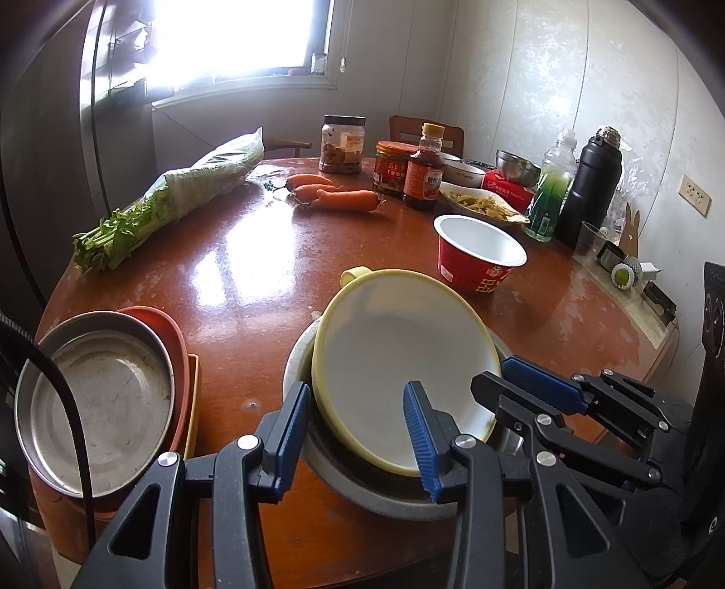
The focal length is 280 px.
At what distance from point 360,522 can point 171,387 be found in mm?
135

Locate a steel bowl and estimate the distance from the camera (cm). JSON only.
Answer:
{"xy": [517, 168], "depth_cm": 45.9}

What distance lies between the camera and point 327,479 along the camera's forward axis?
10.3 cm

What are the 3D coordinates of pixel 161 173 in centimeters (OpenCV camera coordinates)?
(-97.4, -70.4, 96.9)

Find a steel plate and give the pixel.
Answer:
(104, 399)

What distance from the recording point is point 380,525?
0.124 meters

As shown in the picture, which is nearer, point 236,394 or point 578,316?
point 236,394

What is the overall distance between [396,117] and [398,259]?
115.4 cm

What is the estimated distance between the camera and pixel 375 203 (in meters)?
0.391

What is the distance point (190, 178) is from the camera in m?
0.313

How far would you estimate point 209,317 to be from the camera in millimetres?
220

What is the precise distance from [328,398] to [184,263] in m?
0.263

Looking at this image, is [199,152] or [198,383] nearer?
[198,383]

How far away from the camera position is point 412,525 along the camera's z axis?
0.407 ft

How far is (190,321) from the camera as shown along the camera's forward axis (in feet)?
0.699

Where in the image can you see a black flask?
(592, 181)

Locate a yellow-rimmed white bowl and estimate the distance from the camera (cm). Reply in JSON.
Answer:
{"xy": [403, 354], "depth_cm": 16.7}

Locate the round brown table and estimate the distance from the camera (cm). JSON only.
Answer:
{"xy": [236, 281], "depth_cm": 25.8}

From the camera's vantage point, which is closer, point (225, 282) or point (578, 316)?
point (225, 282)

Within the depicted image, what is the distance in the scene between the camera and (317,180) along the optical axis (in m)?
0.445

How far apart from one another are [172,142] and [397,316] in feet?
4.695

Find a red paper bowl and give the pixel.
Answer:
(478,252)

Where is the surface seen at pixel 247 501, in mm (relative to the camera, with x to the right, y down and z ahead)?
(-28, 46, 54)
